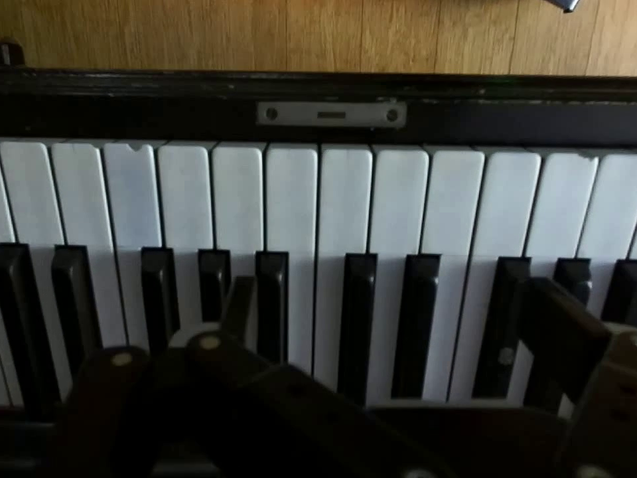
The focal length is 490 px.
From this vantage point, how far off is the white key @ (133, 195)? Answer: 21.4 cm
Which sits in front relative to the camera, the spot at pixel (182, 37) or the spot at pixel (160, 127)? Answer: the spot at pixel (160, 127)
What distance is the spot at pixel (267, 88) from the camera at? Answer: 22.6 cm
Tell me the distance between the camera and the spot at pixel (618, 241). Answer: 22.5 cm
